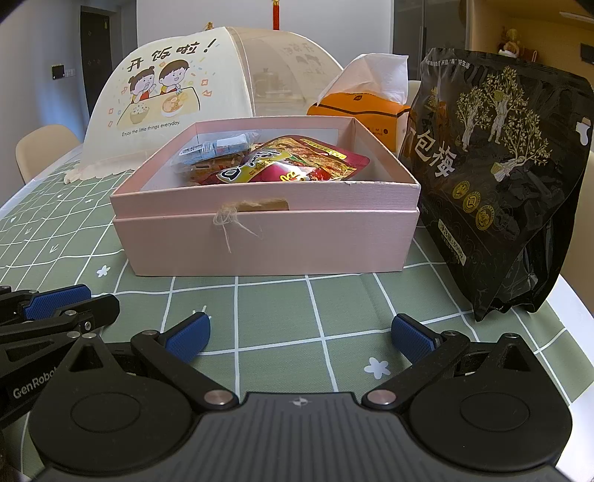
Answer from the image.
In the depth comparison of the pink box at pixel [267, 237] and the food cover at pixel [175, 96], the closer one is the pink box.
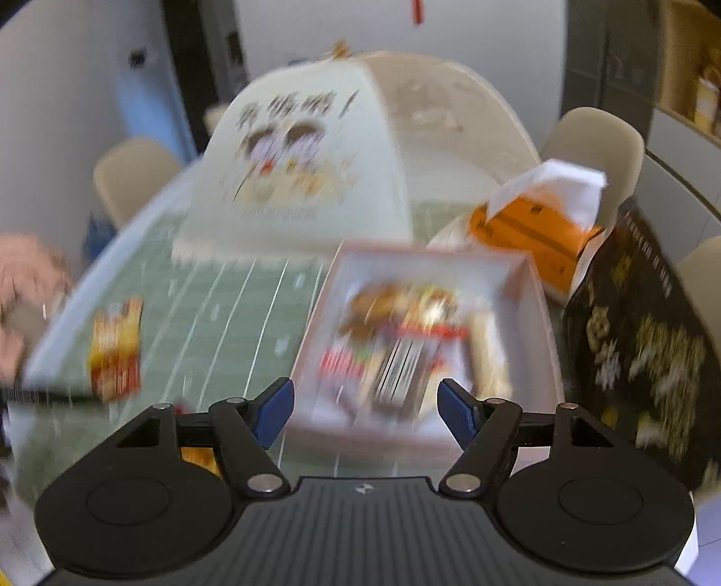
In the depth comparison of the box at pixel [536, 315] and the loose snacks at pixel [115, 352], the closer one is the box.
